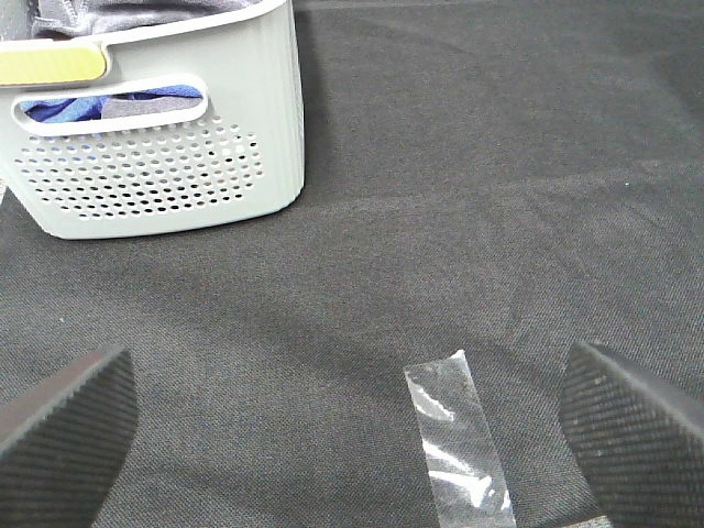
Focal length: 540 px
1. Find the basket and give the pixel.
<165, 165>
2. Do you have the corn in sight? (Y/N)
N
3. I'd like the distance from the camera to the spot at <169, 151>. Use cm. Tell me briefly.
Roughly 39 cm from the viewpoint.
